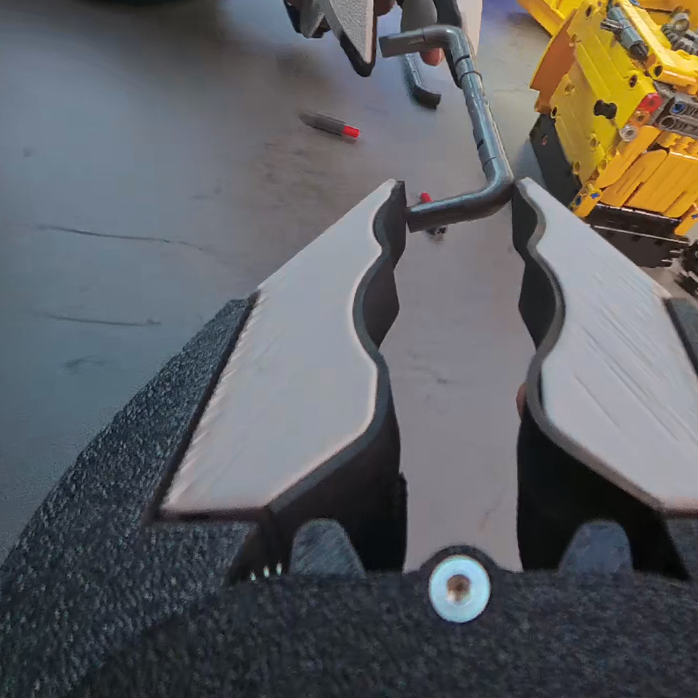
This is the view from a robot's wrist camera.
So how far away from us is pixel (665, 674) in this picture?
48 millimetres from the camera.

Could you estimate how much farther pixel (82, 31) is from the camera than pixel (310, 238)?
by 39 millimetres

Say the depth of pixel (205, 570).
I'd say 67 millimetres.

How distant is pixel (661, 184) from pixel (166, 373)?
Somewhere around 239 millimetres.

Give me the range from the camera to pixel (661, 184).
Estimated at 228 millimetres.

